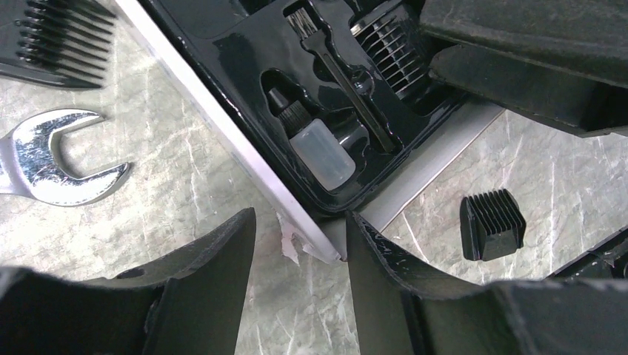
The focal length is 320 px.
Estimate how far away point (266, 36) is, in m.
0.135
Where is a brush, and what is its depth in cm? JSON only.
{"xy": [312, 35], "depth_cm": 14.2}
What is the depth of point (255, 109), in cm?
13.3
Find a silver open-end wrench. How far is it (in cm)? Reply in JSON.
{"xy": [35, 179], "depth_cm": 15.0}
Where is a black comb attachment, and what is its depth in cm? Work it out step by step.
Pixel: (491, 218)
Edge pixels: (485, 193), (498, 257)
Apparent size = sqrt((498 - 485)^2 + (257 - 193)^2) = 65 px
Real size ≈ 4.7 cm
Depth = focal length * real size / apparent size = 320 * 4.7 / 65 = 23.1 cm
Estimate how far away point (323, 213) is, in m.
0.145
